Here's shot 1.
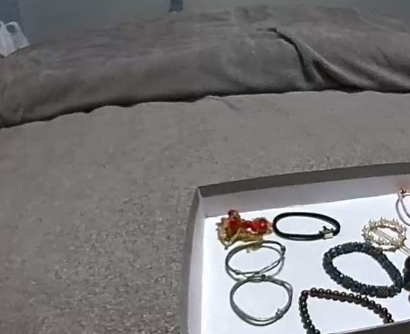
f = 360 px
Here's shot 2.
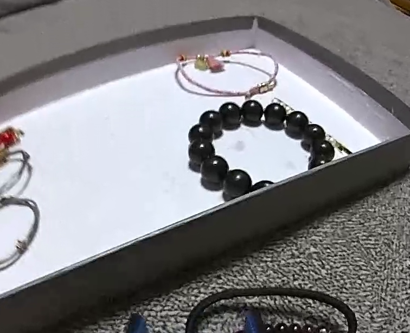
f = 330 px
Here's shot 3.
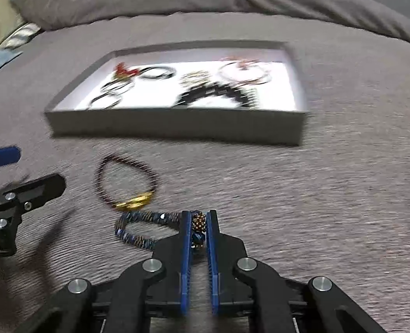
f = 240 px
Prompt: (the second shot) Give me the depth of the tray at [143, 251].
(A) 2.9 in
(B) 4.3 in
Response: (B) 4.3 in

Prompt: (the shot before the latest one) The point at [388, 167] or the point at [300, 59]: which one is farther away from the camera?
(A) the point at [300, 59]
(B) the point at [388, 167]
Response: (A) the point at [300, 59]

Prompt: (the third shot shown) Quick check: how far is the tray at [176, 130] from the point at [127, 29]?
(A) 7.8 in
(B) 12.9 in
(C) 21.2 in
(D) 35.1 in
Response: (C) 21.2 in

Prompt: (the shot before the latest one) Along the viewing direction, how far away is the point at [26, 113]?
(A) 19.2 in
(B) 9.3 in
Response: (B) 9.3 in

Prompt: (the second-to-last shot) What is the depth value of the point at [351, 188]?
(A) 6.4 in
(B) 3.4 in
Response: (A) 6.4 in

